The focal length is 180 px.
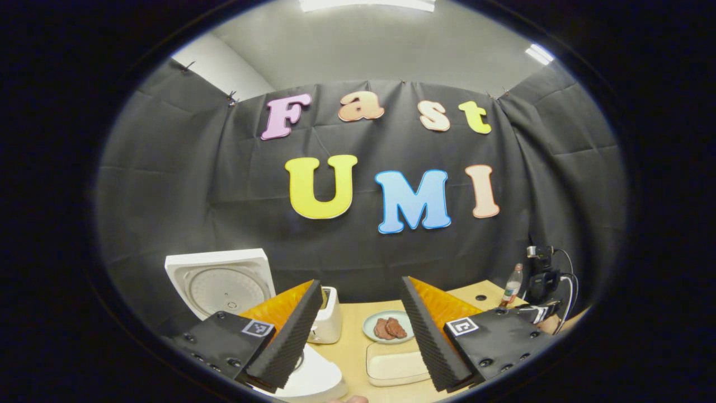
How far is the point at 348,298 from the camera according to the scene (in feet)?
2.646

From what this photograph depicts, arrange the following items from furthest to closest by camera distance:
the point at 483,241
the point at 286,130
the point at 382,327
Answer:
the point at 286,130 > the point at 483,241 > the point at 382,327

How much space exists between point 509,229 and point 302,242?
43.11 inches

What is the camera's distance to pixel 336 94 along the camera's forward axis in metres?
0.931

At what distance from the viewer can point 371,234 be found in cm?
82.6

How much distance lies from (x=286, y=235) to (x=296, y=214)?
5.22 inches

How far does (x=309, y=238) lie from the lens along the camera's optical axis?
2.741ft

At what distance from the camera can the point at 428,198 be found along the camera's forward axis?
812 millimetres

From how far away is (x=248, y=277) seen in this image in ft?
1.076

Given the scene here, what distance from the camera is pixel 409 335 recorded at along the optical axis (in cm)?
45.4

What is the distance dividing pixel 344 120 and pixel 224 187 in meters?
0.844

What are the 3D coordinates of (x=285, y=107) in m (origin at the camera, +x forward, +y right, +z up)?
(0.924, -0.467, 0.697)

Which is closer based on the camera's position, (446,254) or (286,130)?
(446,254)

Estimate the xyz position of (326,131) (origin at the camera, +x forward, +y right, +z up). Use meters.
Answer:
(0.893, -0.168, 0.444)

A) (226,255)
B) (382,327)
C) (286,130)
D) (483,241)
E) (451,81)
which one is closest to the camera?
(226,255)

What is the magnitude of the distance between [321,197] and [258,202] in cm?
35.8

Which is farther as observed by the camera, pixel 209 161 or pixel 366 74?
pixel 366 74

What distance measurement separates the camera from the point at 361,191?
848mm

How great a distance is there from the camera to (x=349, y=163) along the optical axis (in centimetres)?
85.8

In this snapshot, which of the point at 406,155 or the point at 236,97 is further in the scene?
the point at 236,97

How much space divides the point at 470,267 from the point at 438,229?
0.330 m

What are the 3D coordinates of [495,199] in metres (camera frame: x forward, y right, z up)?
(0.765, 0.755, 0.025)

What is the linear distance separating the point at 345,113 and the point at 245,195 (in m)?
0.770
